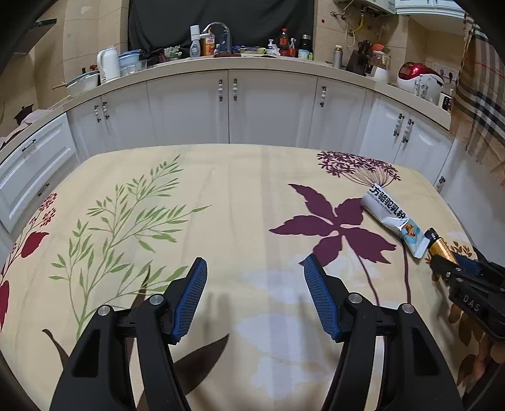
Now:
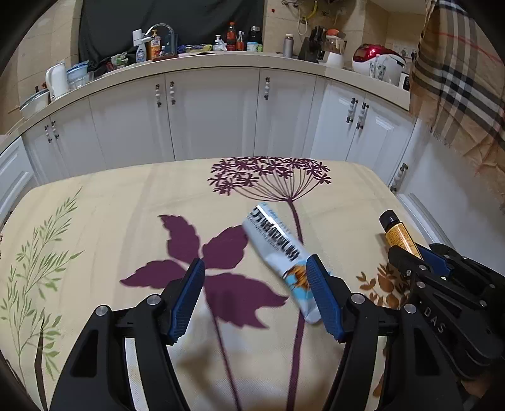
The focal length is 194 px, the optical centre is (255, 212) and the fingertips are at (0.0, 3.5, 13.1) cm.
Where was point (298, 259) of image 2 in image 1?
[406, 218]
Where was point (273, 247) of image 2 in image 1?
[387, 212]
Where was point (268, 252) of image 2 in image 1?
[384, 215]
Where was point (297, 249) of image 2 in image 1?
[404, 212]
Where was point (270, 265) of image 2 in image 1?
[386, 223]
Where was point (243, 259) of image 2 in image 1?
[363, 220]
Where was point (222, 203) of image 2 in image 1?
[336, 181]
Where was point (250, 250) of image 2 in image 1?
[366, 215]
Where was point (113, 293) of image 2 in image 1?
[263, 240]
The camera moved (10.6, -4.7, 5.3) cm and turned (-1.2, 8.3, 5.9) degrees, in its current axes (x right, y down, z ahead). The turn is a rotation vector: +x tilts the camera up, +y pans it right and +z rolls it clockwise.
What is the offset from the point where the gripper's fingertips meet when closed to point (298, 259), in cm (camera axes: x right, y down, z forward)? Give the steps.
Same point in image 1: (406, 218)
Lens distortion: too large to triangulate
Depth ≈ 13.6 cm
Right of the camera = (x - centre x) × depth / focal length = (298 - 255) × 13.6 / 194 = 3.0 cm
Down from the camera = (y - centre y) × depth / focal length = (259 - 212) × 13.6 / 194 = 3.3 cm
From the fingertips = (right, down, depth) - fingertips = (3.0, 3.3, 13.6) - (0.0, 3.5, 13.1) = (3.0, -0.2, 0.5) cm
If I closed now, would that point be between the fingertips? maybe
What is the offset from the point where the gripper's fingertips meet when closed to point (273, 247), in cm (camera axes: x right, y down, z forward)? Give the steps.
Same point in image 1: (387, 212)
Lens distortion: too large to triangulate
Depth ≈ 14.8 cm
Right of the camera = (x - centre x) × depth / focal length = (273 - 255) × 14.8 / 194 = 1.4 cm
Down from the camera = (y - centre y) × depth / focal length = (247 - 212) × 14.8 / 194 = 2.7 cm
From the fingertips = (right, down, depth) - fingertips = (1.4, 2.7, 14.8) - (0.0, 3.5, 13.1) = (1.4, -0.8, 1.7) cm
If I closed now, would that point be between the fingertips? no
